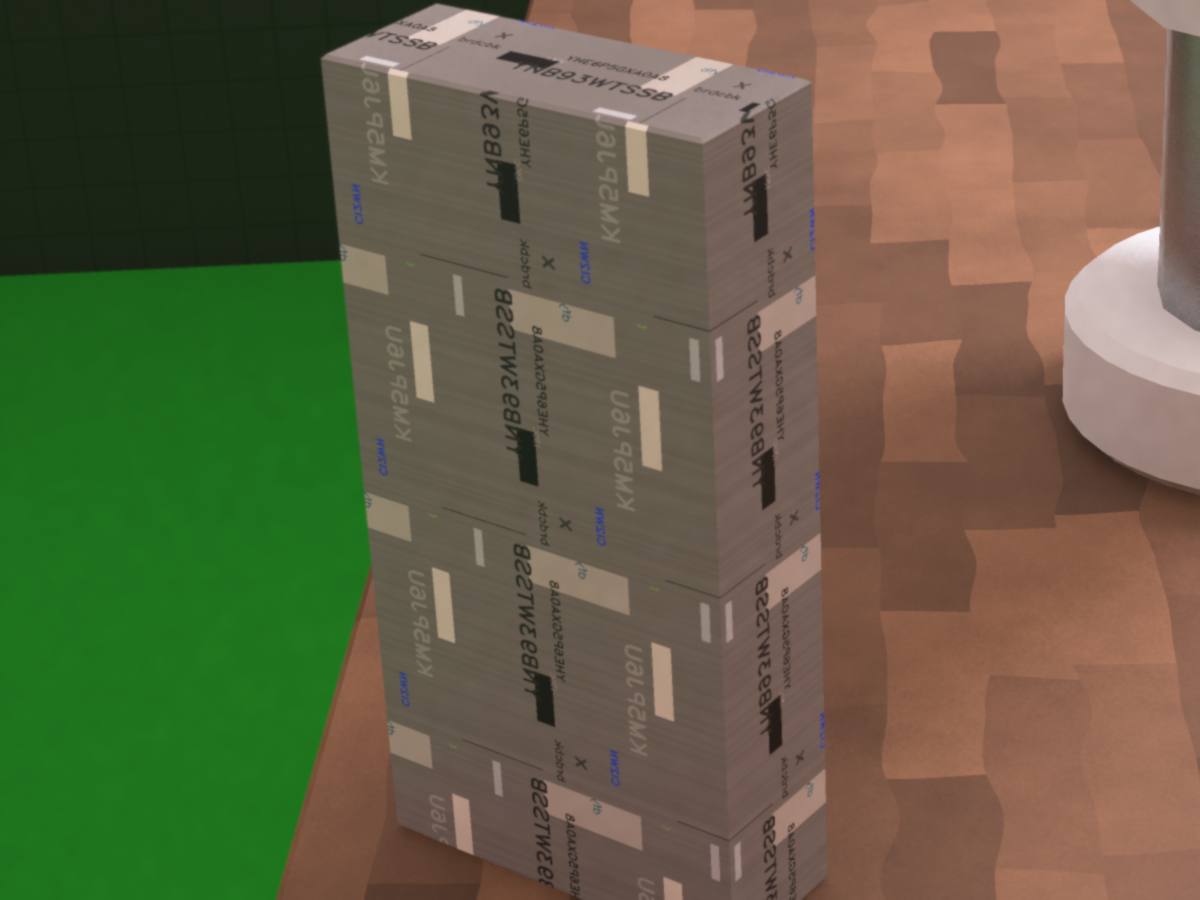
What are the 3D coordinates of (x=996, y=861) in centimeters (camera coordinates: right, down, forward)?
(8.5, 8.8, 63.5)

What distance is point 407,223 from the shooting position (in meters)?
0.578

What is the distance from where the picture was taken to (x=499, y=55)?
569mm

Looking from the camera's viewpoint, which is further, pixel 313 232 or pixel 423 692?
pixel 313 232

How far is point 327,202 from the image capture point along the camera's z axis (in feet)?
10.778

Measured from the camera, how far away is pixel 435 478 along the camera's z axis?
1.979ft

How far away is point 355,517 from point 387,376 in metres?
2.190

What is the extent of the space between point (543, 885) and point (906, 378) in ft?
0.843

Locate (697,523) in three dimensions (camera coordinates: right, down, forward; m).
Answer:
(0.019, 0.014, 0.563)

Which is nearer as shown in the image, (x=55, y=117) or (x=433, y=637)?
(x=433, y=637)

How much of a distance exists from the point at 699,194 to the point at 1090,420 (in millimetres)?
288

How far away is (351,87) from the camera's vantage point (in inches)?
22.55

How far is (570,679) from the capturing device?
60.3 cm

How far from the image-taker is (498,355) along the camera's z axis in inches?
22.74

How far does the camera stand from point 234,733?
2.458 m

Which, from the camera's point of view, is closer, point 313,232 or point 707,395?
point 707,395

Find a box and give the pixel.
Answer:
(589,450)

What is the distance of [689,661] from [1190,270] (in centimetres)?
25.5
